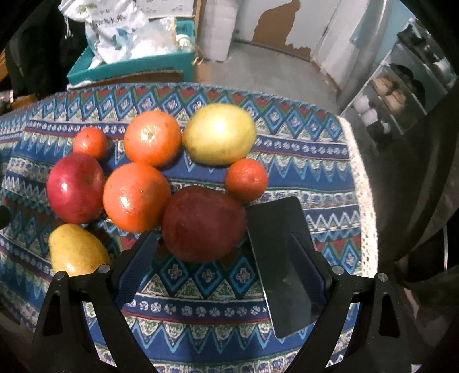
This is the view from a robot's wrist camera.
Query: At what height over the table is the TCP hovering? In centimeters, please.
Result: I'd estimate 5.0 centimetres.
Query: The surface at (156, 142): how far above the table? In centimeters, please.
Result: Its height is 5.0 centimetres.
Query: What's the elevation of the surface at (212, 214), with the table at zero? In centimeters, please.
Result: It's 5.7 centimetres up.
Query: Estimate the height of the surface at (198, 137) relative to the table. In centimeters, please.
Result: Its height is 5.0 centimetres.
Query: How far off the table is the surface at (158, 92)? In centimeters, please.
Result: It's 3.3 centimetres up.
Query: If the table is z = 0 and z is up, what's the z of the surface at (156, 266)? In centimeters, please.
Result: Its height is 0.0 centimetres.
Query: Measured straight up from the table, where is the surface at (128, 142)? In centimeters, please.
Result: It's 4.7 centimetres up.
